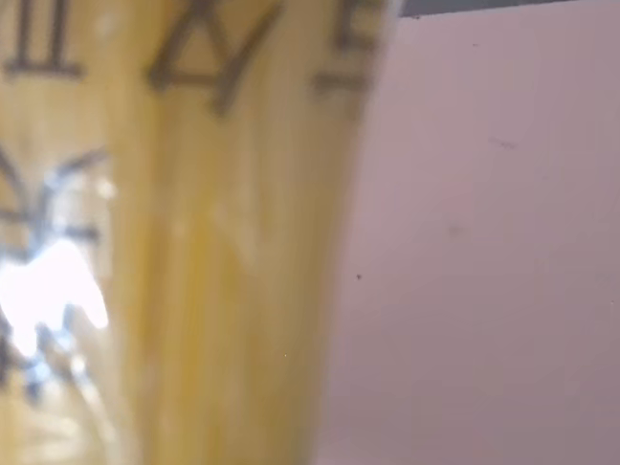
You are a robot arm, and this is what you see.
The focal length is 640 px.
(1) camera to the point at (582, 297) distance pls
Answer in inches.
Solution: 9.0 inches
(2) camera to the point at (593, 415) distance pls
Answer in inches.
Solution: 8.2 inches
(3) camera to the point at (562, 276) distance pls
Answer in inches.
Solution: 9.1 inches
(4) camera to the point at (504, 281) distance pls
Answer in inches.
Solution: 9.1 inches
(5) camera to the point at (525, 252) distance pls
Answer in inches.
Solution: 9.3 inches
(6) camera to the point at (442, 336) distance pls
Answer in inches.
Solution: 8.6 inches
